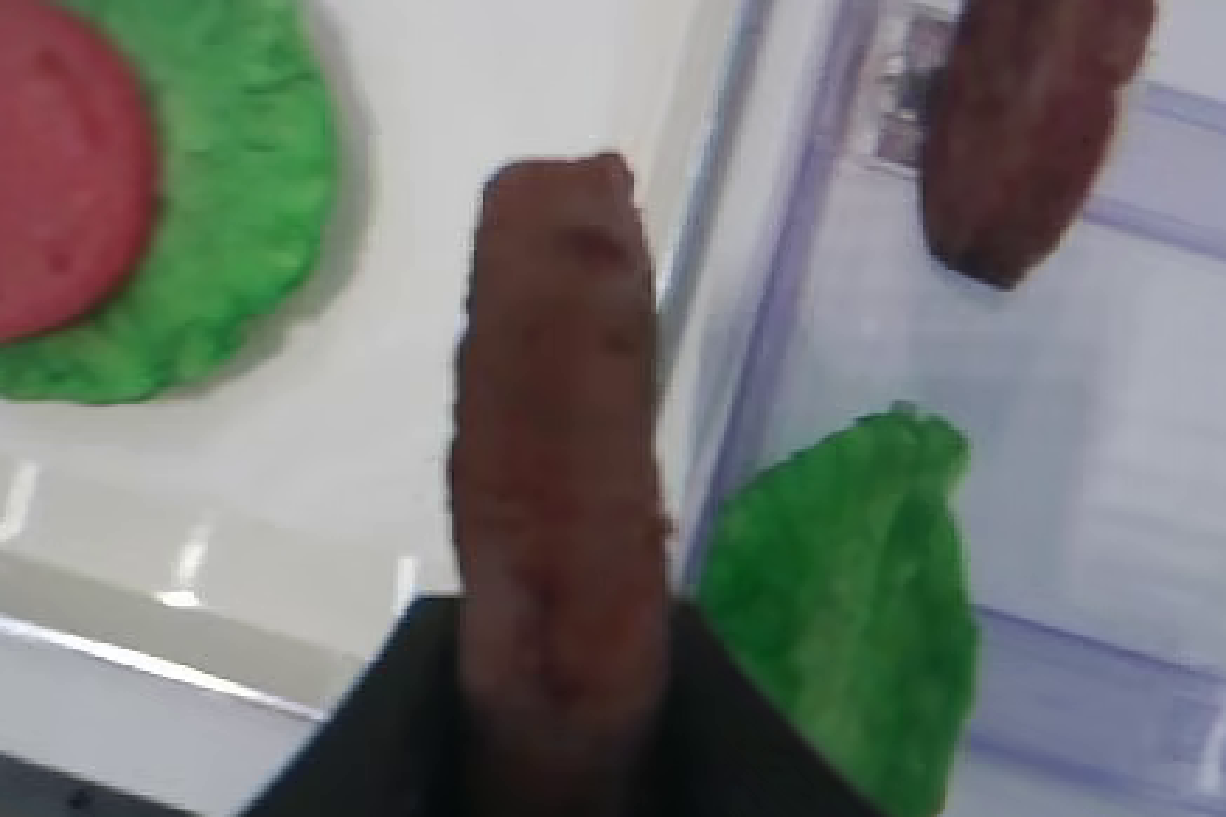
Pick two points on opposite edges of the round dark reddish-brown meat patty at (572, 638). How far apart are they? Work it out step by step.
Real size ≈ 1.5 cm
Edges: (459, 638), (667, 639)
Apparent size = √((667 - 459)² + (639 - 638)²) = 208 px
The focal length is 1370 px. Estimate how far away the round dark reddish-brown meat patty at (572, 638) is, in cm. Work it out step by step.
Distance from the camera = focal length · real size / apparent size = 1370 · 1.5 / 208 = 9.9 cm
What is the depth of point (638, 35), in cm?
31.3
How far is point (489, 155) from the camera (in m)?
0.32
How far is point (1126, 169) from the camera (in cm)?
31.3
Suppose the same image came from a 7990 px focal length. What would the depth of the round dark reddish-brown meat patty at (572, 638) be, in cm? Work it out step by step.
Distance from the camera = focal length · real size / apparent size = 7990 · 1.5 / 208 = 57.6 cm
